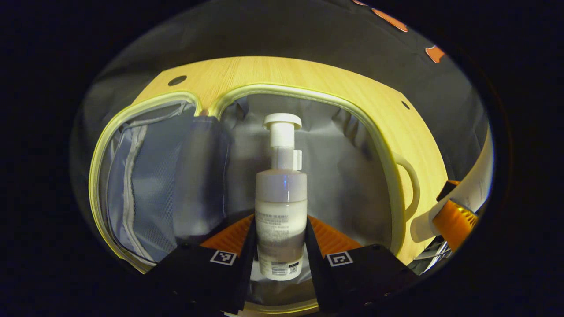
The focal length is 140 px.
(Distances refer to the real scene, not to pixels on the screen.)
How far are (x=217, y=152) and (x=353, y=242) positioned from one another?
0.163m

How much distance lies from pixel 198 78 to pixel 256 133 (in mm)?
253

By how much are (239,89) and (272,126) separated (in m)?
0.107

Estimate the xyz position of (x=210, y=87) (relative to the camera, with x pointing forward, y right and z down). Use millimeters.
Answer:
(235, -152, -179)

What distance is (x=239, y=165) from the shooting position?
17.2 cm

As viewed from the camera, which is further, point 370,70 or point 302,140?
point 370,70

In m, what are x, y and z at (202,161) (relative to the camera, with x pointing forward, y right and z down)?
(0.122, -0.076, 0.001)

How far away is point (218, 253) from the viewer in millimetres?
64

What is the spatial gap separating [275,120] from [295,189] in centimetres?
6.7

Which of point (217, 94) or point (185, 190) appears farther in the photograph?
point (217, 94)

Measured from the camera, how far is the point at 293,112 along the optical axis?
7.90 inches

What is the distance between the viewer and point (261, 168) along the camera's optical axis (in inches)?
7.00

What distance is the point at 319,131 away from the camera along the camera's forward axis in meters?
0.222

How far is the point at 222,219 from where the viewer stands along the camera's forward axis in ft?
0.418

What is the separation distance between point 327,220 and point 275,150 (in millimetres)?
136

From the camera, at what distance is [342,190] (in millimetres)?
191

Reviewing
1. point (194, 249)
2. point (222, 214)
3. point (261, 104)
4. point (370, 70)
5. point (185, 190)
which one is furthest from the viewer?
point (370, 70)

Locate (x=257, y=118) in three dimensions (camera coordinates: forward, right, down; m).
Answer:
(0.198, -0.035, -0.073)

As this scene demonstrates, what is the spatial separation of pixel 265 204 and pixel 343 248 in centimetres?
7.2

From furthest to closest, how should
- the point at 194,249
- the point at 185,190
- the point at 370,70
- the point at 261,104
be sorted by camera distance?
the point at 370,70 > the point at 261,104 > the point at 185,190 > the point at 194,249

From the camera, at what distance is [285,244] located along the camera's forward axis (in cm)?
9.9

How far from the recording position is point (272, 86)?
173 millimetres

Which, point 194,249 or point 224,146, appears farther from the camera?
point 224,146
